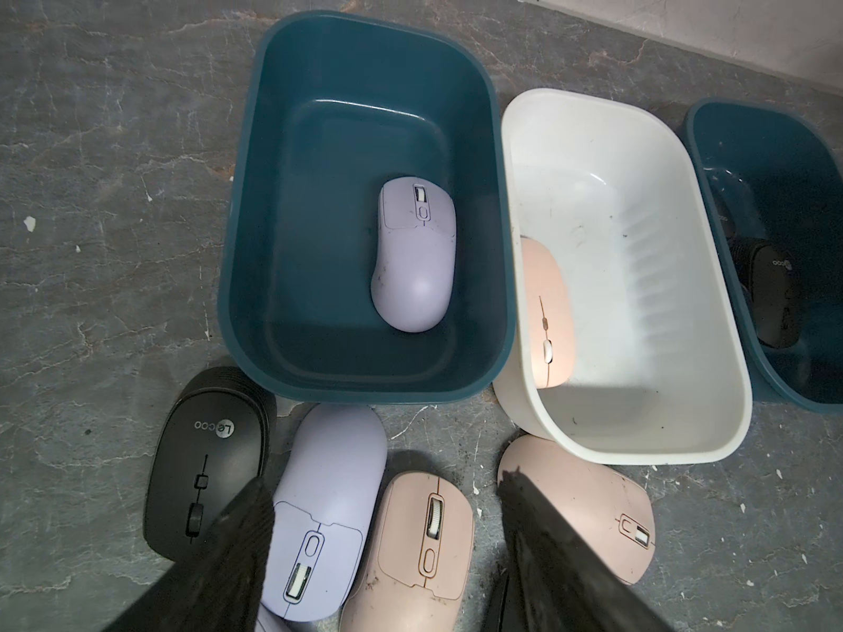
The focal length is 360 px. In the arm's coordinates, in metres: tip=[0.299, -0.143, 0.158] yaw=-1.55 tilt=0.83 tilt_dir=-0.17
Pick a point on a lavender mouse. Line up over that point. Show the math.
Lavender mouse: pixel (320, 493)
Where the gripper would land: (348, 468)
Error right in the image ≈ -0.015 m
Error up in the image ≈ -0.011 m
Image right, in the arm's axes = (cos(yaw), sin(yaw)) = (cos(-1.55), sin(-1.55)) = (0.021, -1.000)
Image up, in the arm's axes = (-sin(yaw), cos(yaw)) = (1.000, 0.021)
Move = error right × image right + error up × image up = -0.015 × (0.021, -1.000) + (-0.011) × (1.000, 0.021) = (-0.011, 0.015) m
Goal = tip + move = (0.299, -0.143) + (-0.011, 0.015) = (0.288, -0.128) m
Length of the move = √((-0.011)² + 0.015²) = 0.019 m
Lined up before the move (within 0.02 m)? 0.019 < 0.02, so yes
